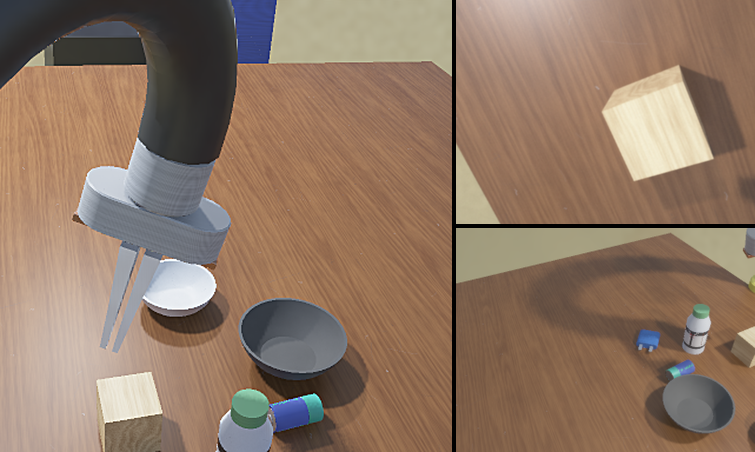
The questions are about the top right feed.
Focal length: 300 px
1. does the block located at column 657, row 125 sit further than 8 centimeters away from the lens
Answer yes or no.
Yes.
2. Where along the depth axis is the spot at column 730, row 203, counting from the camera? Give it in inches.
9.6 inches.
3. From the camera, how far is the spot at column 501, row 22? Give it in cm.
The depth is 22.9 centimeters.
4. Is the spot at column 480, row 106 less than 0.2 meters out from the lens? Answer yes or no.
No.
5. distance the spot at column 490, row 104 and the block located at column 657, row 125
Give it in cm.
Estimated: 15.0 centimeters.
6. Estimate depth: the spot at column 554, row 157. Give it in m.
I'd estimate 0.260 meters.
